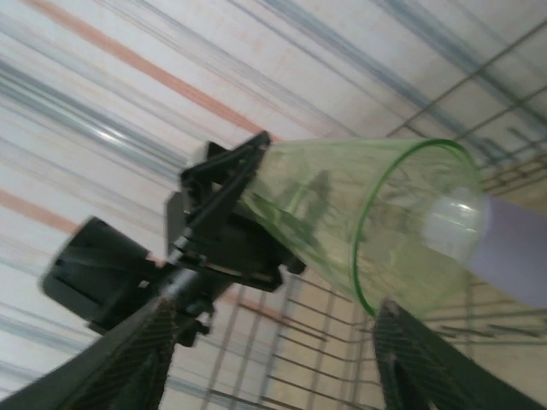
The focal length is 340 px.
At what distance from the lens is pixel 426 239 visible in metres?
0.168

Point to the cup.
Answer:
(377, 213)

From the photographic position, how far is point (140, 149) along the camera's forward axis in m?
0.866

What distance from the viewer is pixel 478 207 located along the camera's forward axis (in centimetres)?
15.9

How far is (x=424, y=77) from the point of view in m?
0.450

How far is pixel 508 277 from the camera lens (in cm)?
28.5

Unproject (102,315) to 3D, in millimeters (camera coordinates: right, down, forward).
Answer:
(-132, 88, 261)

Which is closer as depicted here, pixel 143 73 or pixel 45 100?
pixel 143 73

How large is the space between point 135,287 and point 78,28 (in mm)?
549

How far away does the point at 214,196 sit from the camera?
21.5 centimetres

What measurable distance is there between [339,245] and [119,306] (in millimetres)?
206

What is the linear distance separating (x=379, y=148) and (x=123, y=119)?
802mm

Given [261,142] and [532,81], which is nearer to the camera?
[261,142]

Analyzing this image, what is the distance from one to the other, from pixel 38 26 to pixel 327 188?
2.404ft

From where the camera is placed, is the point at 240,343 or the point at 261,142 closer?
the point at 261,142

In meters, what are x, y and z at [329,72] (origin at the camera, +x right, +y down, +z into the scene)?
(0.086, -0.194, 0.497)

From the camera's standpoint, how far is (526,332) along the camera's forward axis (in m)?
0.350

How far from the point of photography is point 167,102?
69.5cm
